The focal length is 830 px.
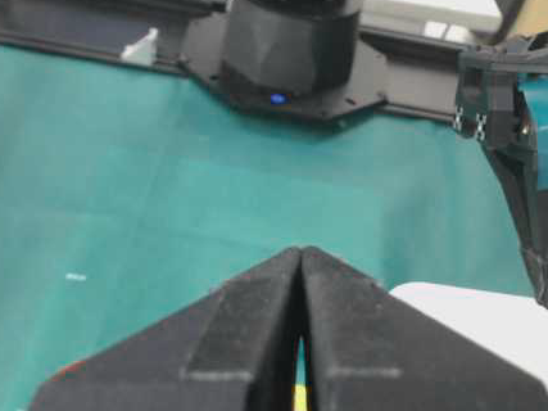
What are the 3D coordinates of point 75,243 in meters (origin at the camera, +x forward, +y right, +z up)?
(0.568, -0.134, -0.026)

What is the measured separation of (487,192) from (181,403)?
0.680 metres

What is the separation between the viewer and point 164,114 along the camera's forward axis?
2.349 feet

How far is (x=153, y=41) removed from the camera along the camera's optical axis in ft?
2.576

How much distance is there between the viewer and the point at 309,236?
62.3 cm

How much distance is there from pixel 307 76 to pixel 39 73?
231 mm

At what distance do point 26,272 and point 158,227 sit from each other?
0.330ft

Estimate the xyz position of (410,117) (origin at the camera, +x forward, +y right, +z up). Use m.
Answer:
(0.800, 0.130, 0.084)

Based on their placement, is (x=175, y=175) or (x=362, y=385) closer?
(x=362, y=385)

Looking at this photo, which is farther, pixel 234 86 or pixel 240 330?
pixel 234 86

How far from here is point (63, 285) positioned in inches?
21.02

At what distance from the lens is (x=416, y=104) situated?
0.813 metres

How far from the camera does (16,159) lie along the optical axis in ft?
2.056

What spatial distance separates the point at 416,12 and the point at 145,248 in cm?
64.5

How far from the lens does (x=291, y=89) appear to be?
2.467 ft

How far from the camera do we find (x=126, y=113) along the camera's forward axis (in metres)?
0.706

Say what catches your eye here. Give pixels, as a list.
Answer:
- case (516, 352)
